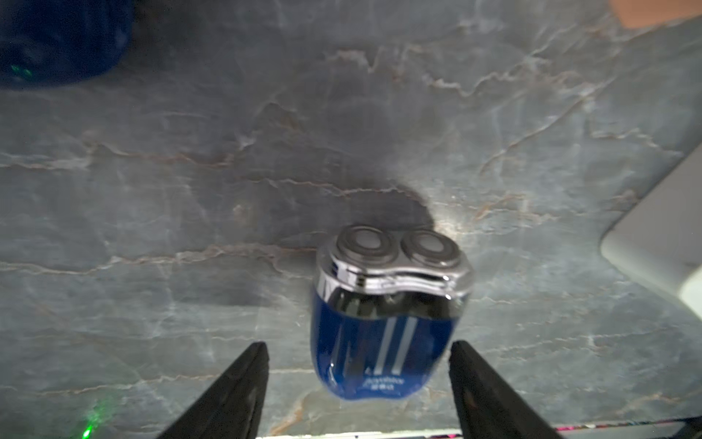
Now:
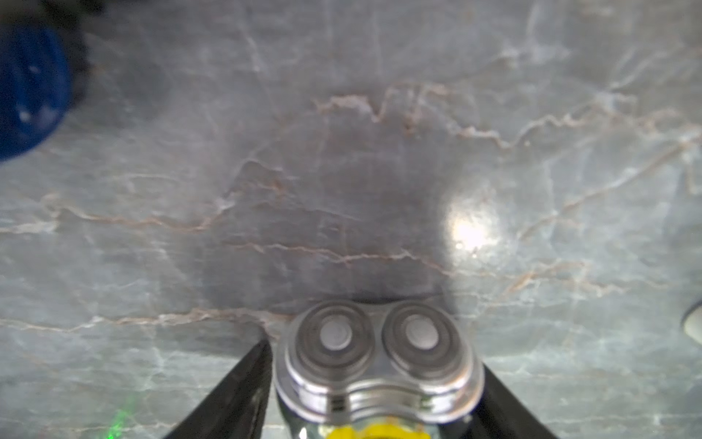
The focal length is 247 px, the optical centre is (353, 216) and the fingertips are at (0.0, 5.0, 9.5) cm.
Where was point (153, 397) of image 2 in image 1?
[160, 346]
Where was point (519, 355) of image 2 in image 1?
[484, 282]
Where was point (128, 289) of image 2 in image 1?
[149, 226]
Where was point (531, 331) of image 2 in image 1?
[492, 258]
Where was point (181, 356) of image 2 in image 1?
[193, 297]
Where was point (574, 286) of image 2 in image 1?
[520, 215]
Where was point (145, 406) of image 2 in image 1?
[151, 357]
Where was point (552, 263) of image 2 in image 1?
[503, 195]
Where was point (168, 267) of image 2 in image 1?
[190, 202]
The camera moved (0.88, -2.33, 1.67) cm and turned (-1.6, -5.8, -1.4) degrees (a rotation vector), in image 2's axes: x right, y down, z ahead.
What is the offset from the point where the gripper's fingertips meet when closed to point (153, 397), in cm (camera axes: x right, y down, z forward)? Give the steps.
Same point in image 1: (160, 346)
Lens distortion: small
With the camera's turn undone = (160, 346) rotated by (1.6, 5.8, 1.4) degrees = (197, 325)
Disparity in y = 325 − 397 = -72 px
Pixels from centre = 325 − 216 = 109 px
Depth = (focal length × move down − pixels from centre × move ahead) / disparity = (247 × (-2.33) − 109 × 1.67) / (-72) = (-575.51 − 182.03) / (-72) = -757.54 / (-72) = 10.5 cm
Right of the camera ≈ -8.6 cm
Down from the camera ≈ 7.2 cm
From the fingertips = (right, down, depth) − fingertips = (-8.6, 7.2, 10.5) − (0.0, 5.0, 9.5) = (-8.6, 2.2, 1.0) cm
Between the fingers? no
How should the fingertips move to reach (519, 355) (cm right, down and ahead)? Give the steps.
Same point in image 1: (484, 282)
Lens distortion: small
With the camera's turn undone = (484, 282) rotated by (1.6, 5.8, 1.4) degrees = (515, 282)
Disparity in y = 282 − 355 = -73 px
Pixels from centre = 282 − 216 = 66 px
Depth = (focal length × move down − pixels from centre × move ahead) / disparity = (247 × (-2.33) − 66 × 1.67) / (-73) = (-575.51 − 110.22) / (-73) = -685.73 / (-73) = 9.4 cm
Right of the camera ≈ 6.3 cm
Down from the camera ≈ 5.0 cm
From the fingertips = (right, down, depth) − fingertips = (6.3, 5.0, 9.4) − (0.0, 5.0, 9.5) = (6.3, 0.0, -0.1) cm
Between the fingers? no
